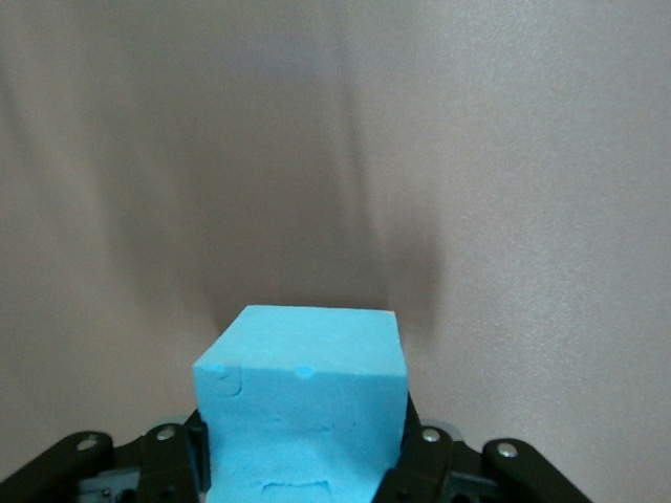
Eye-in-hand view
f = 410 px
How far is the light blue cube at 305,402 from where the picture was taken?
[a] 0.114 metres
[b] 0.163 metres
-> a
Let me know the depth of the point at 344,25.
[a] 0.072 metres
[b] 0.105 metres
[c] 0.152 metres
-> c
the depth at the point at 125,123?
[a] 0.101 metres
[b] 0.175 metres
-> b
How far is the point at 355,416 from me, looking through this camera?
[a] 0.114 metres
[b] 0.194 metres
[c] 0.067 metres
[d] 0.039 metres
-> a
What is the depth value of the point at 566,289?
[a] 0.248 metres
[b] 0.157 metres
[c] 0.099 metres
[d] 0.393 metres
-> b
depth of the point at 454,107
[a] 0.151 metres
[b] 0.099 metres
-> a
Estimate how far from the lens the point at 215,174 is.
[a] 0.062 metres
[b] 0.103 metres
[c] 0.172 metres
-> c
